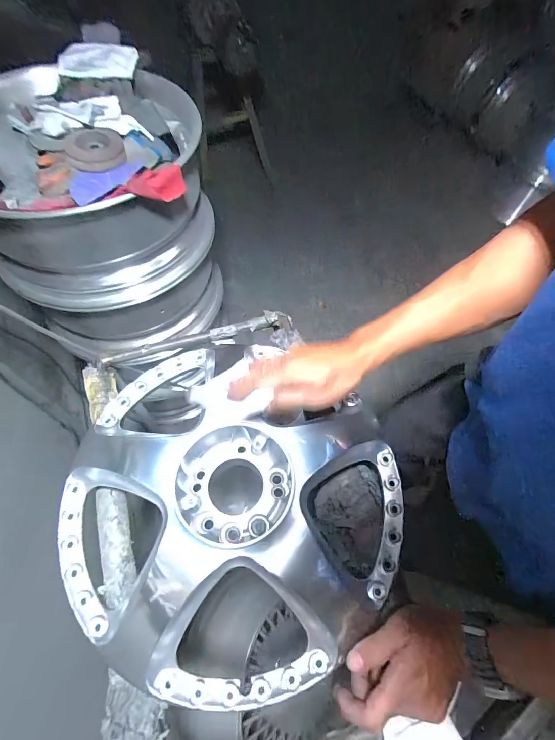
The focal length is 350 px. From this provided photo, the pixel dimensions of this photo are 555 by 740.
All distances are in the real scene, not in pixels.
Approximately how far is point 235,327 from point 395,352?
298mm

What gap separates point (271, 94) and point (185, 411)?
1.345 m

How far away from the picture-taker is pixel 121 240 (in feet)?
2.074

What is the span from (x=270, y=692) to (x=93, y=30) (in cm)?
110.9

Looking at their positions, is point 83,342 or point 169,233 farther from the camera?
point 83,342

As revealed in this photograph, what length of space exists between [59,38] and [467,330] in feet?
5.403

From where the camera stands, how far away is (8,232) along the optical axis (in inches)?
22.44

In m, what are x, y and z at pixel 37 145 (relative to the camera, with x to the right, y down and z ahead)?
(-0.412, -0.385, 0.604)

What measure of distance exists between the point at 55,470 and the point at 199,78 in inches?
54.20

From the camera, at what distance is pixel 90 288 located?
678 mm

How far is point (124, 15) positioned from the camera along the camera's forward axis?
1.054m

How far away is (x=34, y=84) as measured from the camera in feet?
2.236

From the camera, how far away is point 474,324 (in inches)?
14.28

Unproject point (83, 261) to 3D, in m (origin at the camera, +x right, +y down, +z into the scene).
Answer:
(-0.348, -0.194, 0.630)

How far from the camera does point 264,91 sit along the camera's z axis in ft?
4.234

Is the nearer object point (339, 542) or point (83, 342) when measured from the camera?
point (339, 542)

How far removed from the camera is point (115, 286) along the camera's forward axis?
0.693 meters

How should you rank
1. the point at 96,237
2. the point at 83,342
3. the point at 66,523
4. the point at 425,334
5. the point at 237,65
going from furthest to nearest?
1. the point at 237,65
2. the point at 83,342
3. the point at 96,237
4. the point at 66,523
5. the point at 425,334

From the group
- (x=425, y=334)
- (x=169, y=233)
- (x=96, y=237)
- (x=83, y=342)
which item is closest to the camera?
(x=425, y=334)

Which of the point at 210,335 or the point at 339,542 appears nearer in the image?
the point at 339,542

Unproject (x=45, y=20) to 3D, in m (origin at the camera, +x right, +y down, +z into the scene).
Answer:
(-0.730, -1.100, 1.108)

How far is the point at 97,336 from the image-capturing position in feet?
2.736

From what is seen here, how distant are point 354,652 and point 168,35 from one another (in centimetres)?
158.2
